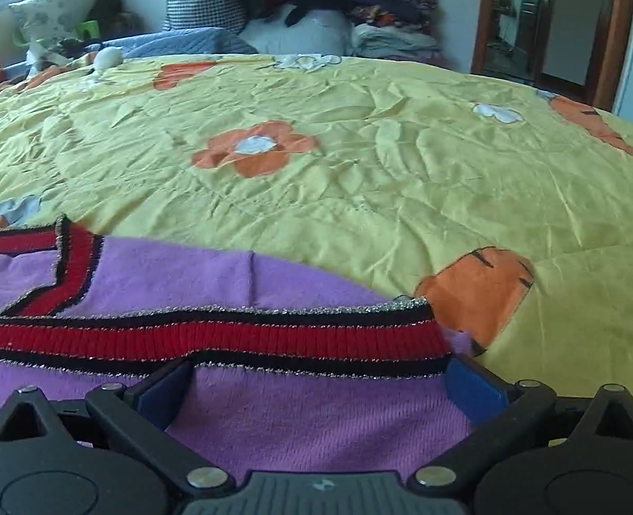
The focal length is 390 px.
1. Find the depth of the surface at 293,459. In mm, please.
about 115 millimeters
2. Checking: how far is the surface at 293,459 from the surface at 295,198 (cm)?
about 16.6 centimeters
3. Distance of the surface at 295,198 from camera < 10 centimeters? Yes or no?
no
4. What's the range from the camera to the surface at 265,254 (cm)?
about 20.4 centimeters
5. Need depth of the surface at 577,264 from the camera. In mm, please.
about 193 millimeters
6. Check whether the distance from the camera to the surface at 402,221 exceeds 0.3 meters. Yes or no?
no
